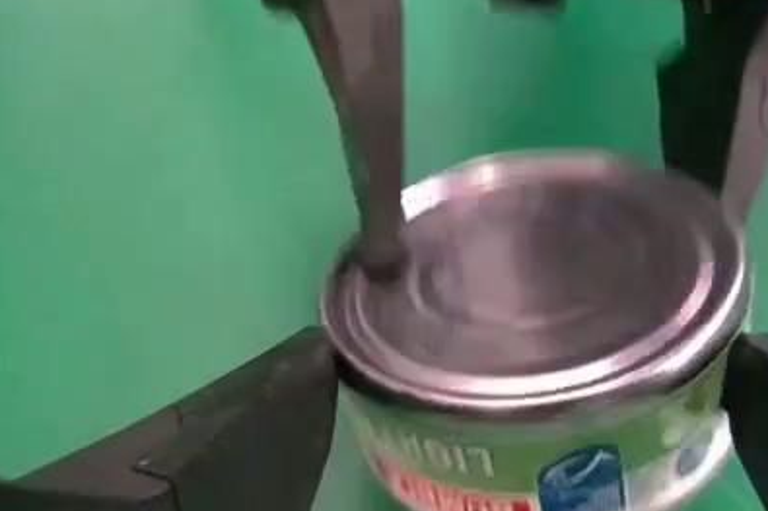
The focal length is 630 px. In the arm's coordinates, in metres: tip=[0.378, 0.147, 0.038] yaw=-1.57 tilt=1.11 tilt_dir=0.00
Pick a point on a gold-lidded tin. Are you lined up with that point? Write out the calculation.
Gold-lidded tin: at (533, 354)
Spot straight below the gripper: (528, 356)
Offset right in the picture ≈ 0.001 m
Offset up in the picture ≈ 0.002 m
Picture right, in the arm's axes = (cos(yaw), sin(yaw)) = (cos(-1.57), sin(-1.57)) = (0.001, -1.000)
Picture up, in the arm's axes = (-sin(yaw), cos(yaw)) = (1.000, 0.001)
Move = offset right × picture right + offset up × picture up = 0.001 × (0.001, -1.000) + 0.002 × (1.000, 0.001) = (0.002, -0.001) m
Target = tip + move = (0.378, 0.147) + (0.002, -0.001) = (0.380, 0.146) m
Length of the move = √(0.002² + (-0.001)²) = 0.002 m
Lined up (within 0.02 m)? 0.002 < 0.02, so yes
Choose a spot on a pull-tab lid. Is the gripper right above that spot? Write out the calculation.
Pull-tab lid: at (564, 300)
Spot straight below the gripper: (528, 356)
Offset right in the picture ≈ 0.009 m
Offset up in the picture ≈ 0.017 m
Picture right, in the arm's axes = (cos(yaw), sin(yaw)) = (cos(-1.57), sin(-1.57)) = (0.001, -1.000)
Picture up, in the arm's axes = (-sin(yaw), cos(yaw)) = (1.000, 0.001)
Move = offset right × picture right + offset up × picture up = 0.009 × (0.001, -1.000) + 0.017 × (1.000, 0.001) = (0.017, -0.009) m
Target = tip + move = (0.378, 0.147) + (0.017, -0.009) = (0.395, 0.138) m
Length of the move = √(0.017² + (-0.009)²) = 0.019 m
Lined up (within 0.02 m)? 0.019 < 0.02, so yes
